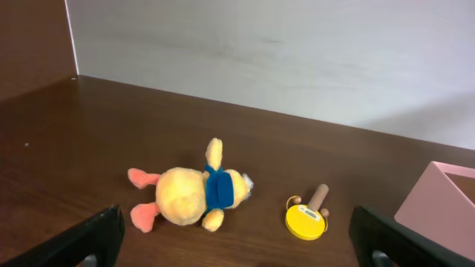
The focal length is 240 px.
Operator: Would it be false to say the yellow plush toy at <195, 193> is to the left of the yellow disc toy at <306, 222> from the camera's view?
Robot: no
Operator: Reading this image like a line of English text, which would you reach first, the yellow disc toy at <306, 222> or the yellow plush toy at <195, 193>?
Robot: the yellow plush toy
